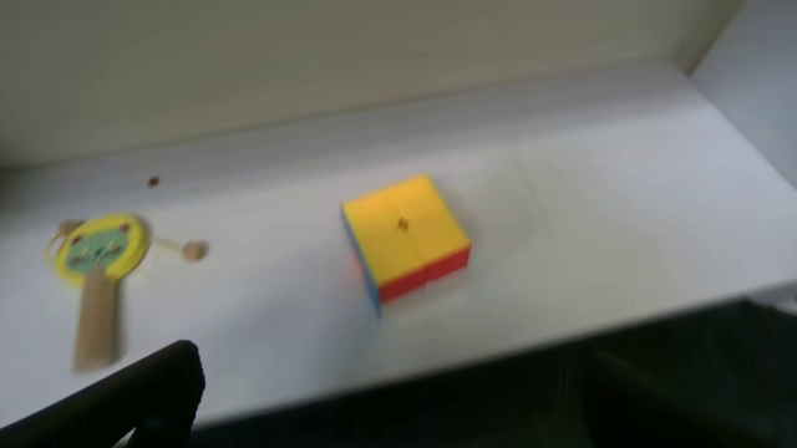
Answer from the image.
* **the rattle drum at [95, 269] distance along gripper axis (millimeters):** 126
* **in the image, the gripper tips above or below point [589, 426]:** above
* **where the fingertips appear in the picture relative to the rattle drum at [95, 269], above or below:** below
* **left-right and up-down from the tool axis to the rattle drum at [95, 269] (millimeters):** 184 left, 64 down
